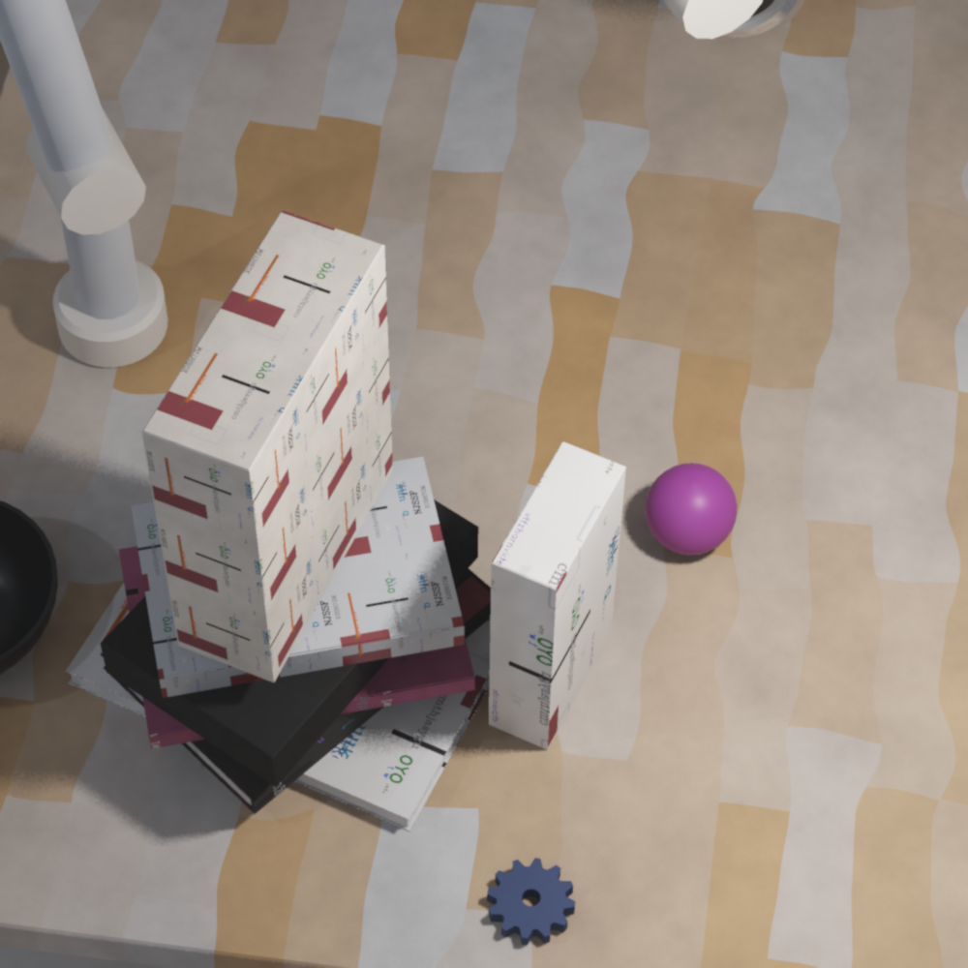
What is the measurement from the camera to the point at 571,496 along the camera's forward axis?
1446mm

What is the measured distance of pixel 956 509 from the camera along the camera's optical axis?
65.31 inches

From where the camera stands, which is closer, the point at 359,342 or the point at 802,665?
the point at 359,342

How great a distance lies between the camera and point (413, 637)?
4.881 ft

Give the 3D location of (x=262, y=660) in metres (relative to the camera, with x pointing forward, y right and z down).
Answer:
(1.449, -0.122, 0.097)

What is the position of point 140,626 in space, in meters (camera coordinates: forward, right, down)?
(1.511, -0.197, 0.082)

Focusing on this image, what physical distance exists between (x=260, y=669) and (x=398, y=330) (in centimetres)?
35.1

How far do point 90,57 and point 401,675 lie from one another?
1.917 ft

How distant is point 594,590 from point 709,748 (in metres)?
0.129

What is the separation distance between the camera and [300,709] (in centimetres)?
148.1

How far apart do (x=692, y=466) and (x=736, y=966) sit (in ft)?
1.024

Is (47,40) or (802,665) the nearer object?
(47,40)

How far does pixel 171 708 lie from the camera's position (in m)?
1.506

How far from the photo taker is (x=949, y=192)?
180.8 centimetres

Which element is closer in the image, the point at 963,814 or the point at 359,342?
the point at 359,342

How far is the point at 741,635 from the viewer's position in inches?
63.20

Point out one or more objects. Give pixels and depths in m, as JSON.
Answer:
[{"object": "ball", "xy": [691, 508], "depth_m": 1.595}, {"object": "gear", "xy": [527, 915], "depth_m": 1.488}]

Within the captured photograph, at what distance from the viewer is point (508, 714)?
1547 millimetres
